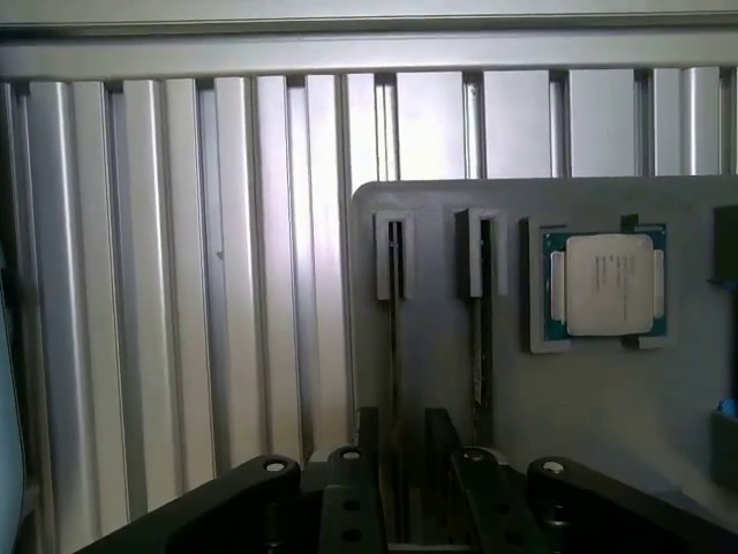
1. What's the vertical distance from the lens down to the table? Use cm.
The camera is at 20.2 centimetres.
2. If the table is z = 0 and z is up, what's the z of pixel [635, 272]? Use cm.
Its height is 1.7 centimetres.
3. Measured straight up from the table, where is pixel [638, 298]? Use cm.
It's 1.6 centimetres up.
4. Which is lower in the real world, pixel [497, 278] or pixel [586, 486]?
It's pixel [497, 278].
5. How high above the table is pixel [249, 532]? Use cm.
It's 11.3 centimetres up.
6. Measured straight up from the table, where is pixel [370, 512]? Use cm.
Its height is 12.0 centimetres.
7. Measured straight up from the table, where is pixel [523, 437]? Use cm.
Its height is 0.0 centimetres.
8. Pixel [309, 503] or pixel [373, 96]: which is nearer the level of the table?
Pixel [373, 96] is lower.
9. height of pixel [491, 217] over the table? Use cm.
Its height is 2.8 centimetres.
